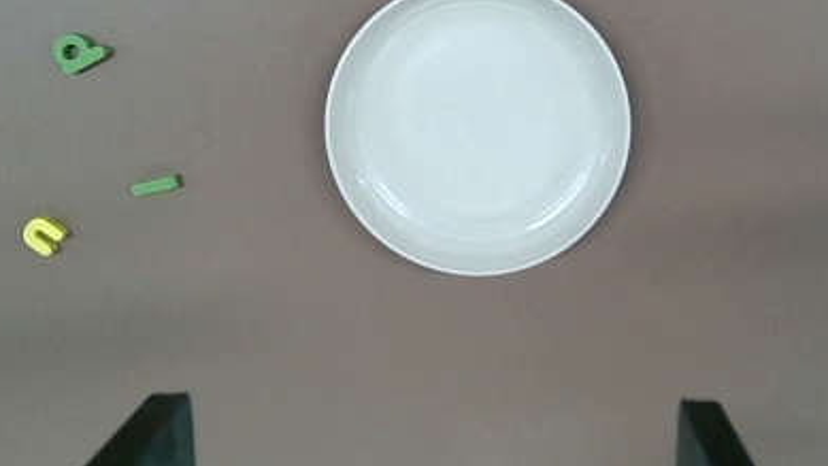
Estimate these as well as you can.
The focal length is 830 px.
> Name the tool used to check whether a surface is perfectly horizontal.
A spirit level
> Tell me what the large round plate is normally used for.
Serving food
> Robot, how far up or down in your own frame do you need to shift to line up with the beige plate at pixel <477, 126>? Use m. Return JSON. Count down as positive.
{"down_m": -0.009}
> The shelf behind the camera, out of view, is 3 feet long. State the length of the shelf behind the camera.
The shelf is 3 feet long.
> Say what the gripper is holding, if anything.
Nothing
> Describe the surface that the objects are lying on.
The objects are on a plain, brownish-grey flat surface.
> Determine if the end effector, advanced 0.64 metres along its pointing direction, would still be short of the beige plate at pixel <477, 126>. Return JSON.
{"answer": false}
